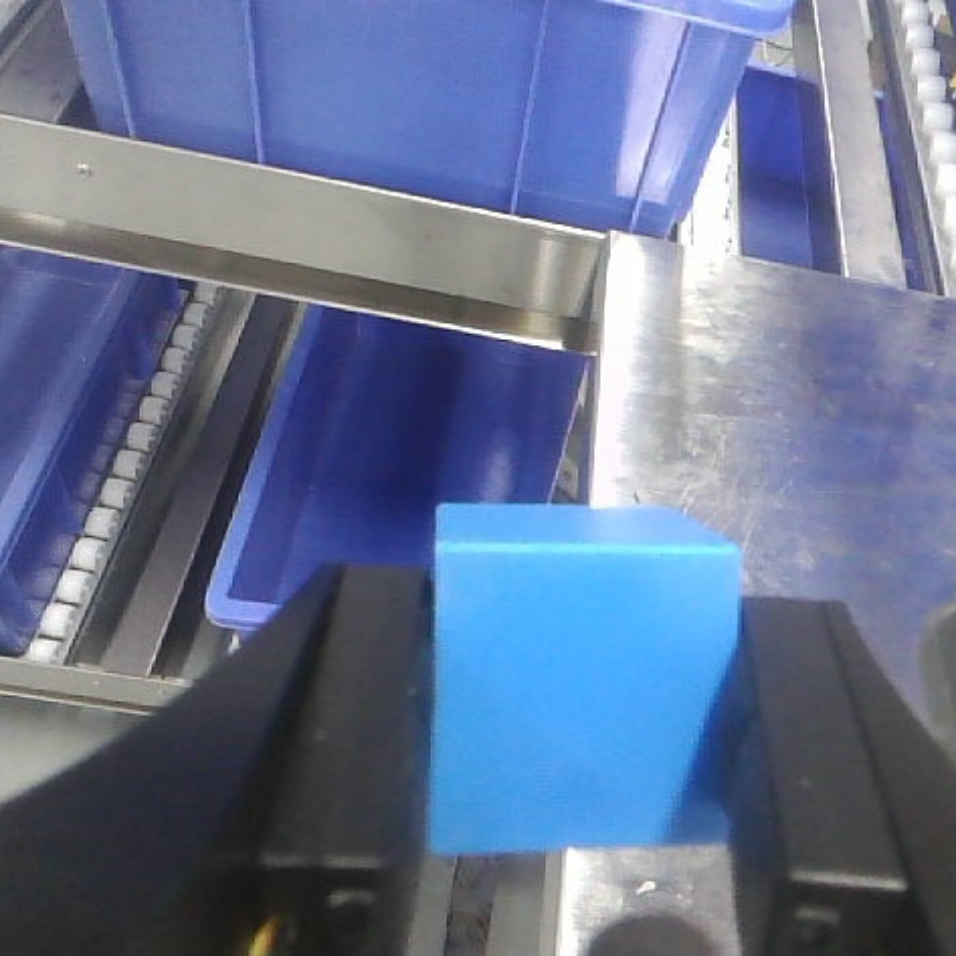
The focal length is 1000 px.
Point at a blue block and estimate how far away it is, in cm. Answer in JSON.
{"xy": [587, 621], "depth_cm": 10.6}
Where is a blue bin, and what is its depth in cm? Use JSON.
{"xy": [47, 338], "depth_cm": 105.2}
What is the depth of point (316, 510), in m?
0.966
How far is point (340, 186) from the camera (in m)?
0.525
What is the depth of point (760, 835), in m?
0.088
